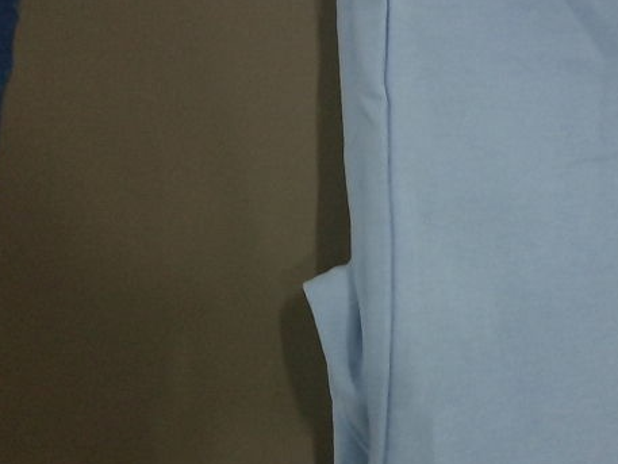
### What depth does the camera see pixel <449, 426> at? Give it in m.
Maybe 0.200 meters.

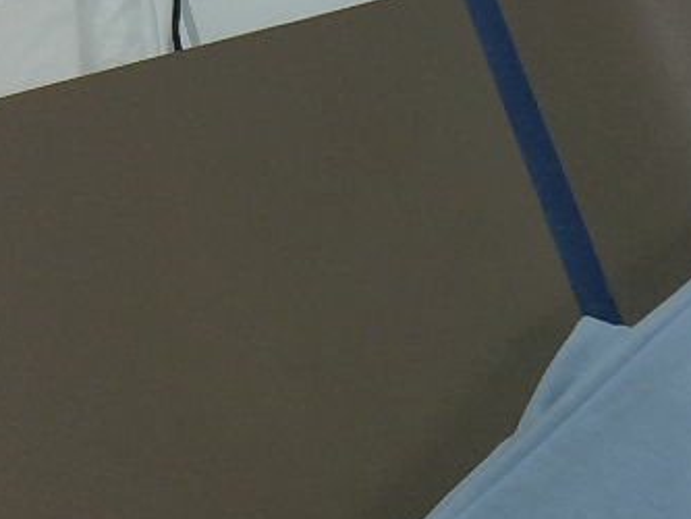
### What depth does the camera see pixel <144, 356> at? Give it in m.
Maybe 0.291 meters.

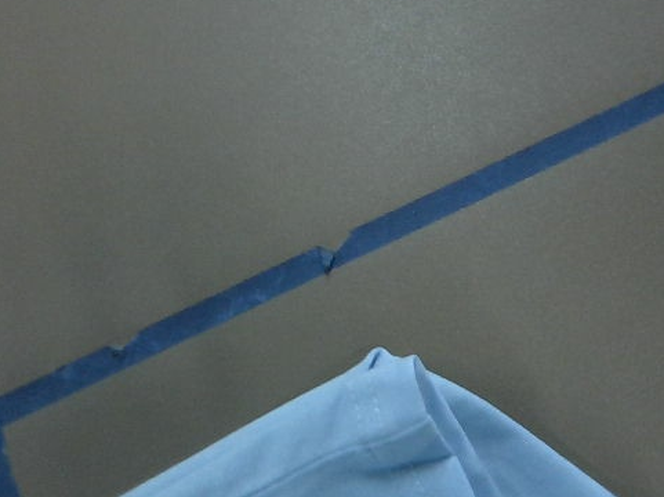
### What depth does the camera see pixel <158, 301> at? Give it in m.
Maybe 0.222 meters.

